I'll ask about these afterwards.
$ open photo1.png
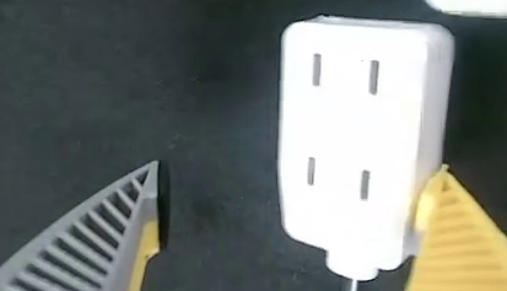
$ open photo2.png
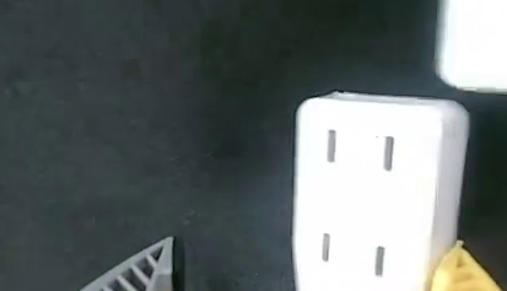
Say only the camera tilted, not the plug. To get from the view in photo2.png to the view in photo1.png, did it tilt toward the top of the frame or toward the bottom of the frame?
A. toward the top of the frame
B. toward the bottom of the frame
B
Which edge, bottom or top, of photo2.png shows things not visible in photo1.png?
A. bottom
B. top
B
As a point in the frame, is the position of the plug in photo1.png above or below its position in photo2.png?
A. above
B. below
A
